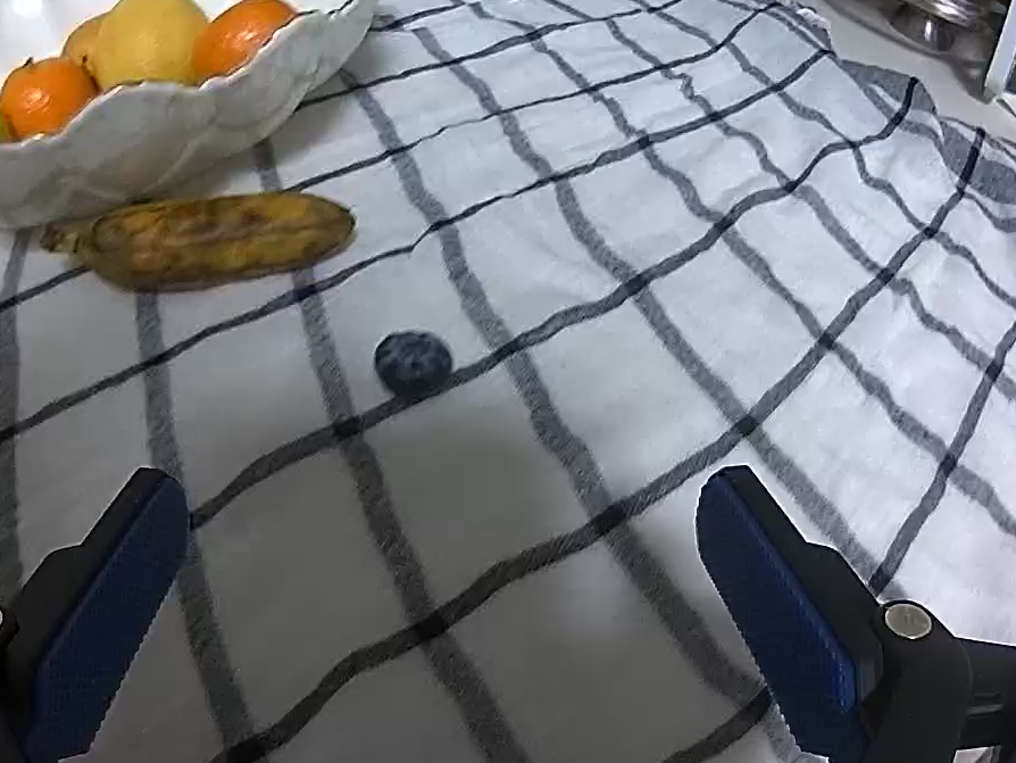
To get to the banana at (181, 241), must the dark blueberry-like fruit at (415, 365) move right or left in the picture?
left

right or left: where does the dark blueberry-like fruit at (415, 365) have to go to get to the bowl at (131, 144)?
left

Is the gripper opening of 1 cm wide enough to fit around the banana at (181, 241)? Return a boolean.
False

Which vertical direction in the frame gets the bowl at (131, 144) over to the dark blueberry-like fruit at (415, 365)?
down

In this photo, which way must the dark blueberry-like fruit at (415, 365) travel vertically to reach the banana at (181, 241): up or down?
up

